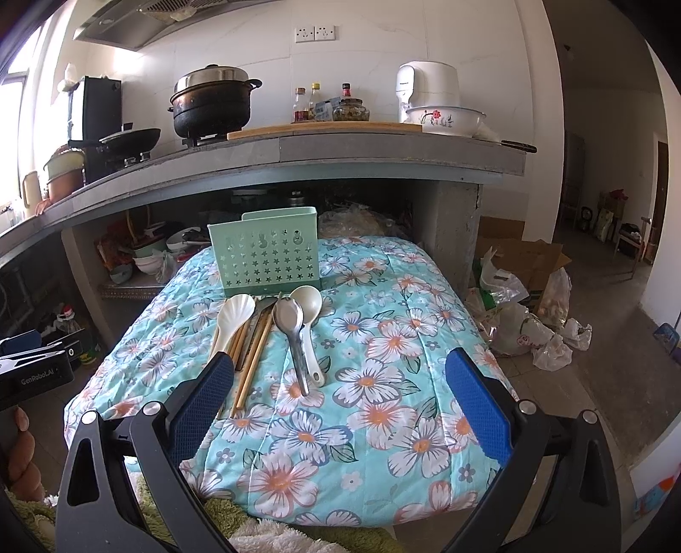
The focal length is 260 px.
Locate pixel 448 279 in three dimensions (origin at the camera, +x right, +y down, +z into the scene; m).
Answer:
(0.328, -0.005, 0.724)

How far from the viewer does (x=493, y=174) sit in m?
0.562

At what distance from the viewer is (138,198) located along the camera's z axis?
0.571 meters

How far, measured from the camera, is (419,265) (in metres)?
0.527

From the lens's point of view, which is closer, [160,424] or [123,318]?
[160,424]

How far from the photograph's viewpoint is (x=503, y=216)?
46.35 inches

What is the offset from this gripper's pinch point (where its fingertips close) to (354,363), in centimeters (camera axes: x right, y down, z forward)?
(1.9, 6.5, 17.9)

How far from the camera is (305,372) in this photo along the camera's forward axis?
298 mm

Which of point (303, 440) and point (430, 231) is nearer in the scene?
point (303, 440)

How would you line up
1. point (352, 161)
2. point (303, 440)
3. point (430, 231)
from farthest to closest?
point (430, 231) → point (352, 161) → point (303, 440)

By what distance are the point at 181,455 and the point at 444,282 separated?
1.595 ft

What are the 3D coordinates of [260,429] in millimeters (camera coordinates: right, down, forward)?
(-78, 150, 226)

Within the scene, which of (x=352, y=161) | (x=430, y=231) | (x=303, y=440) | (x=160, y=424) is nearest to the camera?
(x=160, y=424)

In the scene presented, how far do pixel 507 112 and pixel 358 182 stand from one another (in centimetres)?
87.9

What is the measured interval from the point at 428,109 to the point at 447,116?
4.9 cm

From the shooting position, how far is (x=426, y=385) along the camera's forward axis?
263mm

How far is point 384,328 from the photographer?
0.353 meters

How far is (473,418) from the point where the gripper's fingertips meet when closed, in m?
0.073

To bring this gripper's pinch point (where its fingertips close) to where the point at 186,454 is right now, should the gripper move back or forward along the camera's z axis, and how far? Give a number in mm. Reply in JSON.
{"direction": "back", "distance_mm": 66}

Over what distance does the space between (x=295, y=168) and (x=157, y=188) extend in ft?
1.240

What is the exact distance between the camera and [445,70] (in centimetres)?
62.4

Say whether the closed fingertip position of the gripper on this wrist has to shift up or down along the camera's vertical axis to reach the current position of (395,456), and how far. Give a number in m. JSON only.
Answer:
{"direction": "down", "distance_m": 0.122}

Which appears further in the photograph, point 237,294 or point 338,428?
point 237,294

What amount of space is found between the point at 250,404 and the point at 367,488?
0.515ft

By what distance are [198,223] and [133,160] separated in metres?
0.424

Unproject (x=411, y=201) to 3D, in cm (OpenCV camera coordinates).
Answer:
(25.8, -27.7, 86.4)

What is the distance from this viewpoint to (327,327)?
1.205ft
